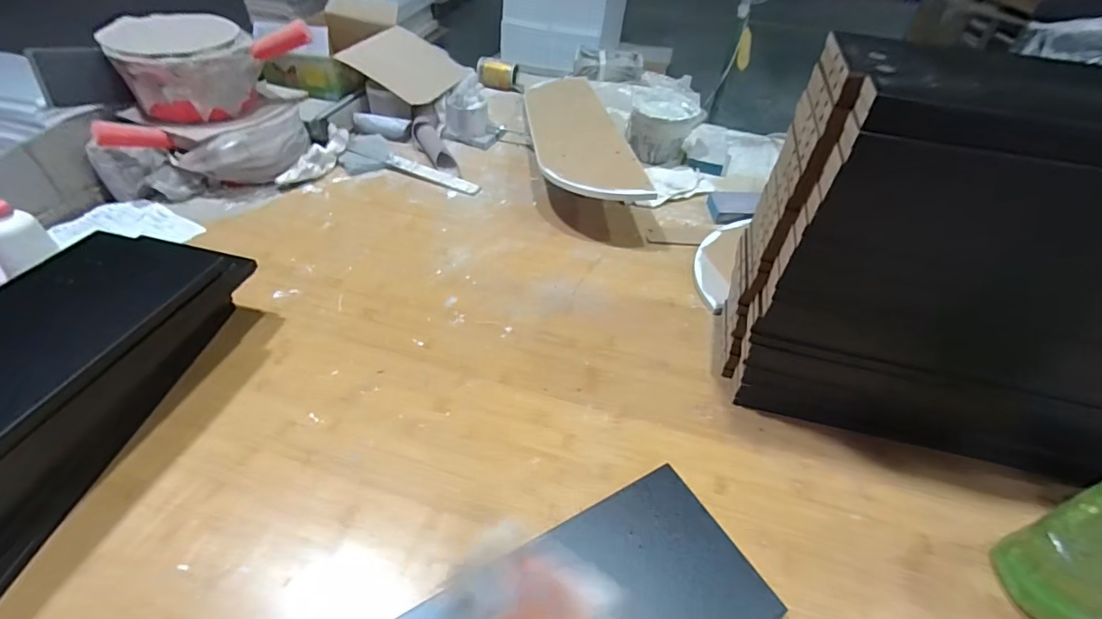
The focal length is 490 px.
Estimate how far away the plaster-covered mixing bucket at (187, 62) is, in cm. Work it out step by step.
Edge pixels: (111, 63), (261, 63)
True size ~ 25.5 cm
Size in the image = 261 - 111 = 150 px
Depth = focal length * true size / size in the image = 490 * 25.5 / 150 = 83.3 cm
